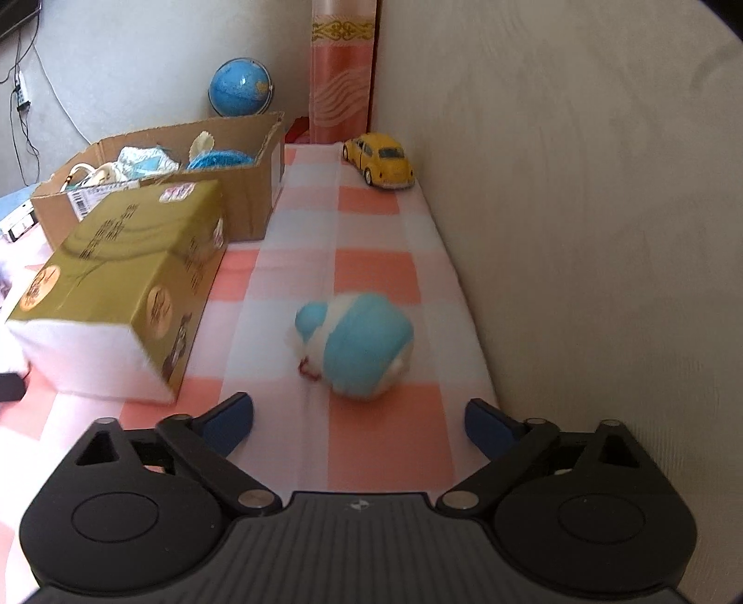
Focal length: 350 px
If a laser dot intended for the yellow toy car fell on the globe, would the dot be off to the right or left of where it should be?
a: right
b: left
b
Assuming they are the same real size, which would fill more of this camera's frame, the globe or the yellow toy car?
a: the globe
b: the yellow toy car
b
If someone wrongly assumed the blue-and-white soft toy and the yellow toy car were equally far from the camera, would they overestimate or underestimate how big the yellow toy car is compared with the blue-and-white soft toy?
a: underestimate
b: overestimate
a
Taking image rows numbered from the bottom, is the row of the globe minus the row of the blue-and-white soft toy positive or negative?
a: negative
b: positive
b
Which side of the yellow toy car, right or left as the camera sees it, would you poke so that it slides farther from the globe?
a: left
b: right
a
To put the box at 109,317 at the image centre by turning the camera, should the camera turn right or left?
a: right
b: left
b
